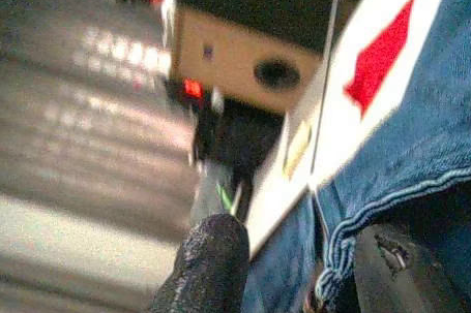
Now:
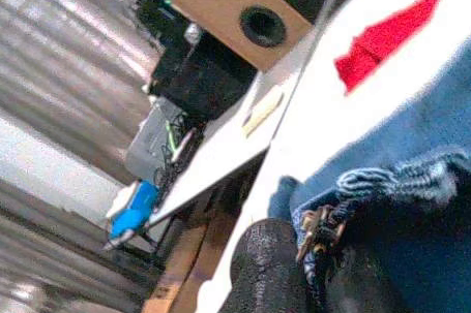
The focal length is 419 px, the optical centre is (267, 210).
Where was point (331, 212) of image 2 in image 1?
moved
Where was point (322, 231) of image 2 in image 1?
moved
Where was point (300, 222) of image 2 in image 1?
moved
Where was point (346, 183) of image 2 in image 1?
moved
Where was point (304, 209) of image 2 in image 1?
moved
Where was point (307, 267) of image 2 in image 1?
on the gripper
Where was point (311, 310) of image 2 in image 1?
on the gripper
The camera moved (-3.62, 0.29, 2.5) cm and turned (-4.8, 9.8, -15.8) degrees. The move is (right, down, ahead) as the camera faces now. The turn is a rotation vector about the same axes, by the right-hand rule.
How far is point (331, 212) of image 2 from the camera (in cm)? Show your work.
In image 1: it moved, so can't triangulate
Depth by eye ≈ 7.6 cm
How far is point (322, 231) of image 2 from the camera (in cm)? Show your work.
In image 1: it moved, so can't triangulate
Depth by eye ≈ 7.6 cm
